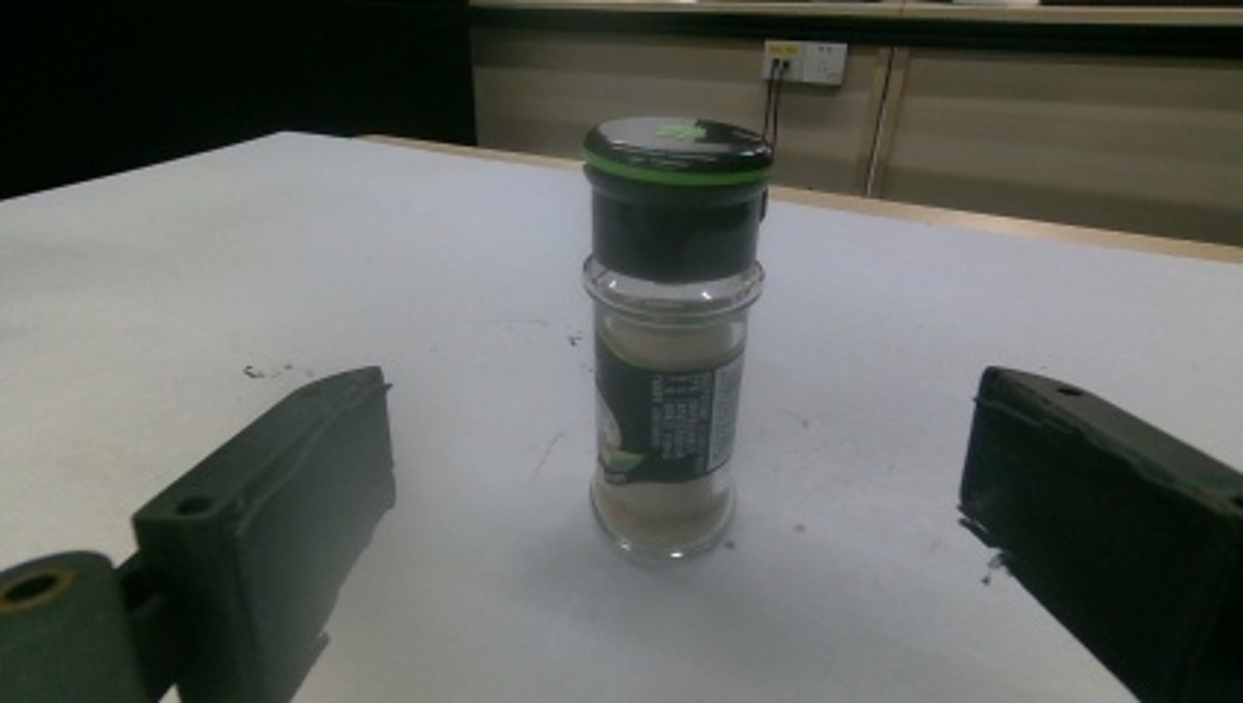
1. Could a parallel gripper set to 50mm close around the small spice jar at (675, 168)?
Yes.
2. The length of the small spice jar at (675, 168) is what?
111mm.
